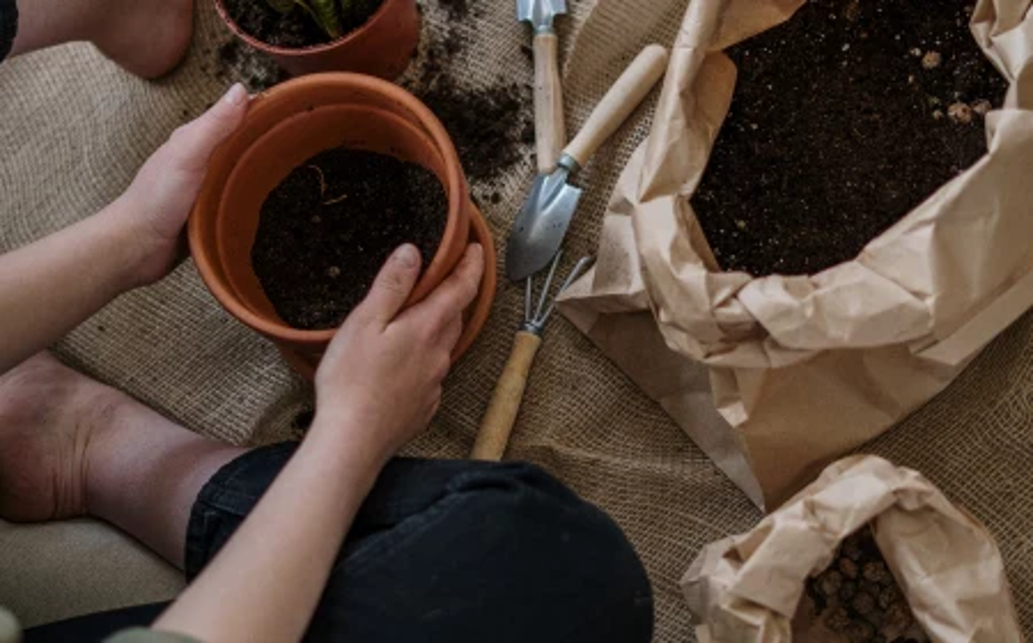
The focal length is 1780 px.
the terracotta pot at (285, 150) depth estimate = 4.0 feet
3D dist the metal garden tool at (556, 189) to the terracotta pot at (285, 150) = 0.6 feet
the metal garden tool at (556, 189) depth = 4.2 feet
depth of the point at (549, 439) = 4.2 feet
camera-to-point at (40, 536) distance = 4.0 feet
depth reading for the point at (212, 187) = 3.9 feet
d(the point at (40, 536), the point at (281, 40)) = 1.3 feet
